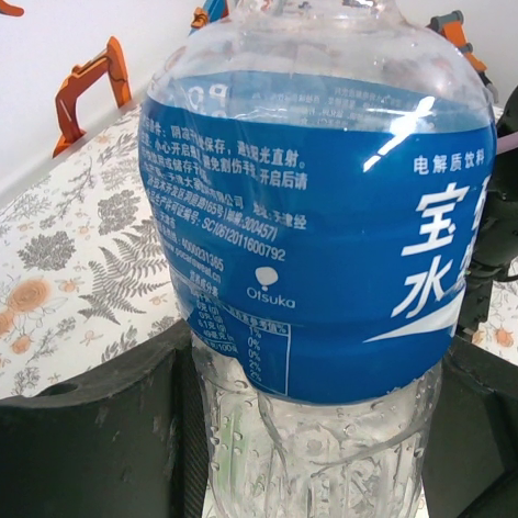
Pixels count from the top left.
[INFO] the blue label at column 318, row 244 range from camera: 5.8cm
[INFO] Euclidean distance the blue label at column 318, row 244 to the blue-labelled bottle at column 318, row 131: 1.5cm
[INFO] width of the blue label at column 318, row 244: 5.4cm
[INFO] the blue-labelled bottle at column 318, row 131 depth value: 5.3cm
